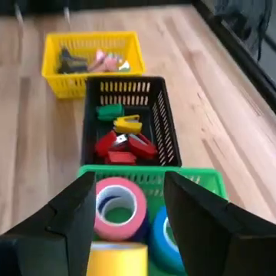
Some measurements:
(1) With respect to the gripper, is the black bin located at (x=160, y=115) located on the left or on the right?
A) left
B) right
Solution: B
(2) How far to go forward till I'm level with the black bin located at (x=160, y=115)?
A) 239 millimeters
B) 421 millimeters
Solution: A
